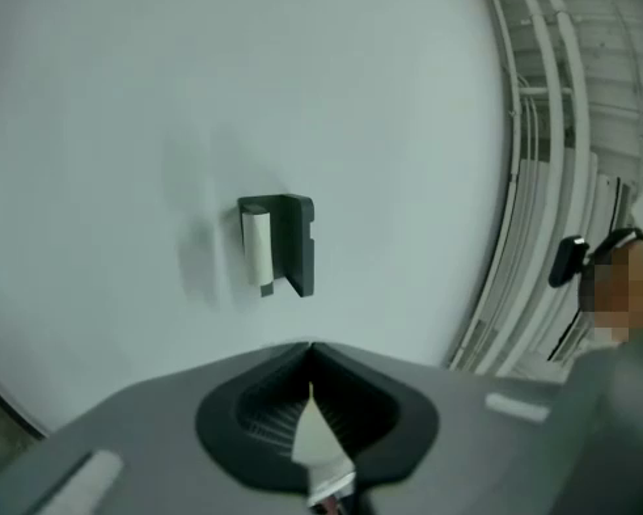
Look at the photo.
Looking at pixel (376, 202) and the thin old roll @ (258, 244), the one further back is pixel (376, 202).
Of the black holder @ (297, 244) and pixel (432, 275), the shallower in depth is the black holder @ (297, 244).
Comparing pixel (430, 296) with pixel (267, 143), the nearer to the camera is pixel (267, 143).
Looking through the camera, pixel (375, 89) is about 32cm away.
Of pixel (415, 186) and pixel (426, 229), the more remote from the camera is pixel (426, 229).
